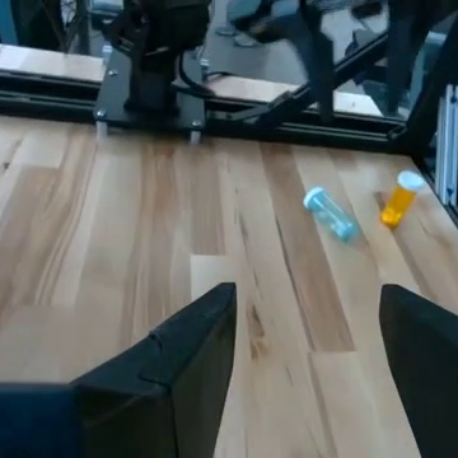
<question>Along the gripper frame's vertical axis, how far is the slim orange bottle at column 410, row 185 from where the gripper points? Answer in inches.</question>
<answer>1.8 in down.</answer>
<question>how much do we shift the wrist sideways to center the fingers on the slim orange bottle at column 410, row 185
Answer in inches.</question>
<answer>5.0 in to the right.</answer>
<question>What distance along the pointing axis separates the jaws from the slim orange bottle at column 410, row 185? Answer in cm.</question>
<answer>32.6 cm.</answer>
